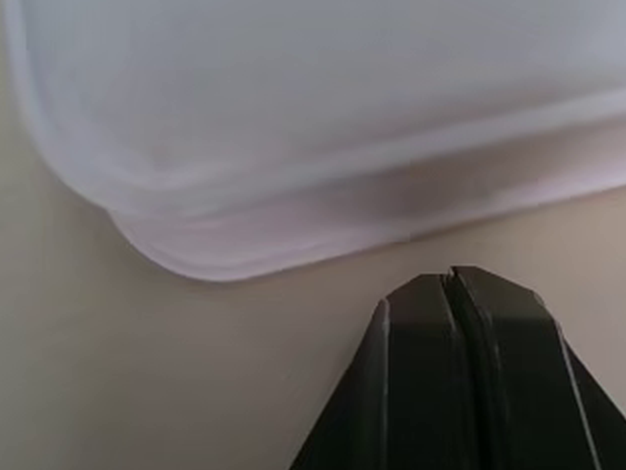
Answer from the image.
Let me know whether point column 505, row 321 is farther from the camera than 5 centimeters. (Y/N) Y
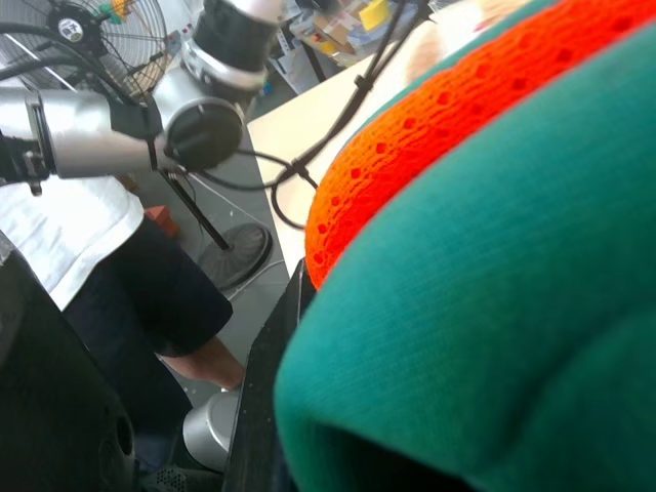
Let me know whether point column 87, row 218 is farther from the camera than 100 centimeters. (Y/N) N
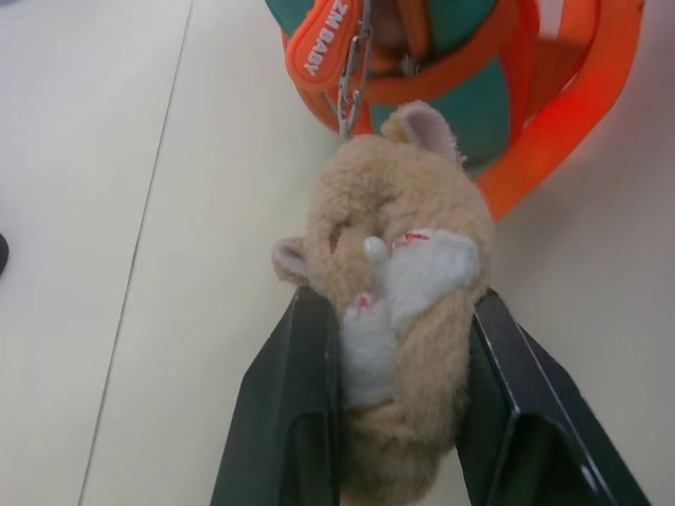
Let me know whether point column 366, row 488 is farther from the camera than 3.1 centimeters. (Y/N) Y
